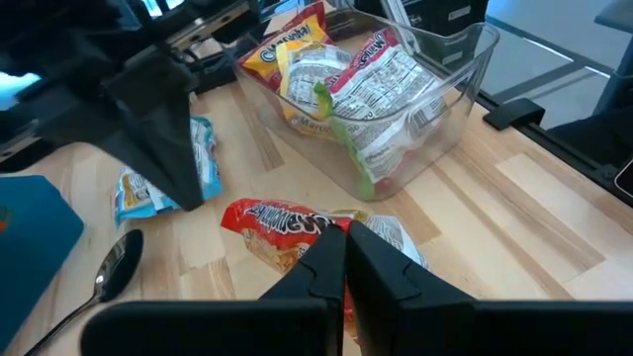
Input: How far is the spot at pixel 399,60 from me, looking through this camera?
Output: It's 311 mm away.
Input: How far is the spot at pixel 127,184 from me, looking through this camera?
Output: It's 329 mm away.
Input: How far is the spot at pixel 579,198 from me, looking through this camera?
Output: It's 271 mm away.
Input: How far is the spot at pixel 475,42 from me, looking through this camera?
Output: It's 283 mm away.
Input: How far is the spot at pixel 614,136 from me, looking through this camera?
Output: It's 556 mm away.
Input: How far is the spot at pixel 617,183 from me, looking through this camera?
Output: It's 258 mm away.
